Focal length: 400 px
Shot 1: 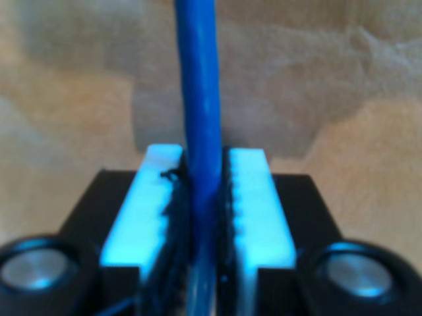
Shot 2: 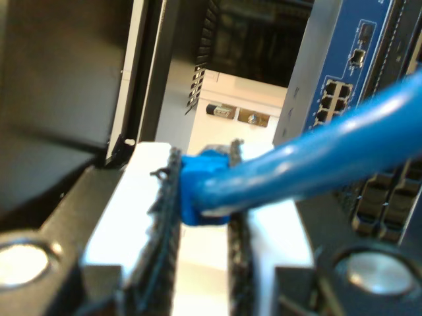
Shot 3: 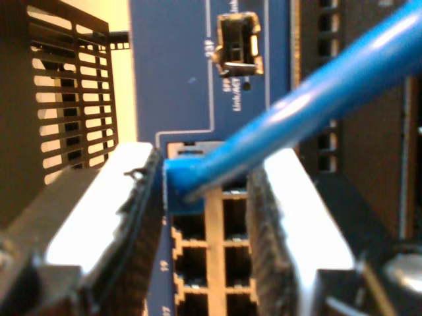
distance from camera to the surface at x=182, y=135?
~4.5 inches
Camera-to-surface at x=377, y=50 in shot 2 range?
~15.3 inches
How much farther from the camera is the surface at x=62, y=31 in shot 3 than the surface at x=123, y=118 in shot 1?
9.9 inches
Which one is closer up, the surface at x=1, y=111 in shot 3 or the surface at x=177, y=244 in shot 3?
the surface at x=177, y=244 in shot 3
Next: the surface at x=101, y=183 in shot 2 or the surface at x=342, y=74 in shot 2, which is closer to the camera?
the surface at x=101, y=183 in shot 2
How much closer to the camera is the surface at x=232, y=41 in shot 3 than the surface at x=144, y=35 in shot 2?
38.4 inches
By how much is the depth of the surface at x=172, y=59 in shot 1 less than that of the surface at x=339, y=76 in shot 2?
10.7 inches
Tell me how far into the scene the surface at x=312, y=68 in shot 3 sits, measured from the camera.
~3.9 inches
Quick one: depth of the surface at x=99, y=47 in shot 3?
~19.5 inches
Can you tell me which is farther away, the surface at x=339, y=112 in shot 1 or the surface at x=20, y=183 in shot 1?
the surface at x=20, y=183 in shot 1
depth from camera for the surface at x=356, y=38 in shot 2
~15.4 inches
